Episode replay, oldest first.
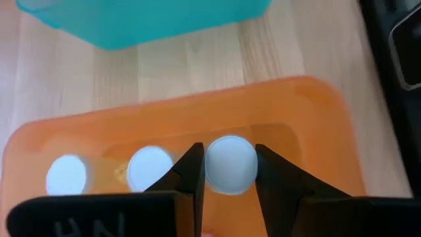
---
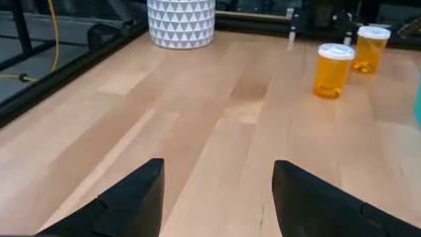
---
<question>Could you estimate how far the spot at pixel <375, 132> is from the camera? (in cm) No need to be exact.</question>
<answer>approx. 40 centimetres</answer>
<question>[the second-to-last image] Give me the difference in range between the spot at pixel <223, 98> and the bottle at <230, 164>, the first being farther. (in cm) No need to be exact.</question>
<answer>approx. 8 centimetres</answer>
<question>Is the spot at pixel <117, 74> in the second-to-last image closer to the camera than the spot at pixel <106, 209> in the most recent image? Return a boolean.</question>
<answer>false</answer>
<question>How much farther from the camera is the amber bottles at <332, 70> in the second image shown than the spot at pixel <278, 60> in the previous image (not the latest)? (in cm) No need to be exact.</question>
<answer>28 centimetres</answer>
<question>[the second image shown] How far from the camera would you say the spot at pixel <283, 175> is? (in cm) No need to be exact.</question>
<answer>approx. 10 centimetres</answer>
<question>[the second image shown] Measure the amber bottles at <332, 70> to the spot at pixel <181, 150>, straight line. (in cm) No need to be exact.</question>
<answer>approx. 24 centimetres</answer>
